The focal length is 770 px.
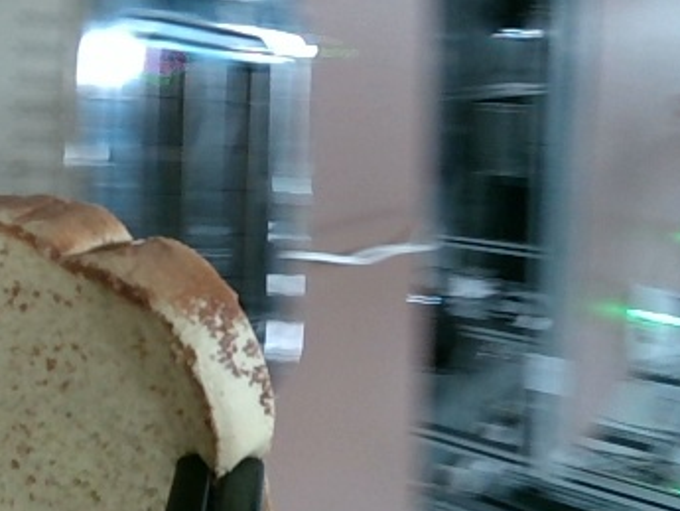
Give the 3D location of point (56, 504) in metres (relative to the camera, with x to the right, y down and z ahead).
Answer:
(-0.065, 0.057, 0.172)

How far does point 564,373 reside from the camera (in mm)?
1665

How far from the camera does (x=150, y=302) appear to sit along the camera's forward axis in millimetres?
145

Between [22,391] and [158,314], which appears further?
[22,391]

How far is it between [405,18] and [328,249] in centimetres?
29.0

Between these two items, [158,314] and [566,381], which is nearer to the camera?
[158,314]

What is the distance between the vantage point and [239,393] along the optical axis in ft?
0.493

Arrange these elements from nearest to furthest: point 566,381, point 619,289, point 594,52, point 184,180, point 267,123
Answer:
point 184,180 → point 267,123 → point 594,52 → point 566,381 → point 619,289

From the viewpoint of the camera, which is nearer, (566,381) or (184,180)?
(184,180)

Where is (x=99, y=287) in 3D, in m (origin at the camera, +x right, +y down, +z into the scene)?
(-0.049, 0.006, 0.150)

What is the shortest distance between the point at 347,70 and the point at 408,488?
0.565m

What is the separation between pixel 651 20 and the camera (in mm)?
1900

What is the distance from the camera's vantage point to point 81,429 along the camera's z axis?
0.534 ft

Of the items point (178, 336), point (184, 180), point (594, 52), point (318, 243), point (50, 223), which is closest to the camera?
point (178, 336)

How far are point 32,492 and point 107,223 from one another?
65mm

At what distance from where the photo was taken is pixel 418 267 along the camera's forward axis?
3.224 feet

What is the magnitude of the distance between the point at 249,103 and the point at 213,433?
0.285 m

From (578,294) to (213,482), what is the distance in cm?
161.1

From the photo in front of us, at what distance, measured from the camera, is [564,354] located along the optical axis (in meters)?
1.647

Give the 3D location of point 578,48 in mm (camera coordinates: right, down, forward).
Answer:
(448, -394, 1471)

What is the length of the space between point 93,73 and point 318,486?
63.2 centimetres

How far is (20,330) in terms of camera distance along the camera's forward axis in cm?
16.3

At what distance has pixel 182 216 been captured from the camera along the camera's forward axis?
367mm
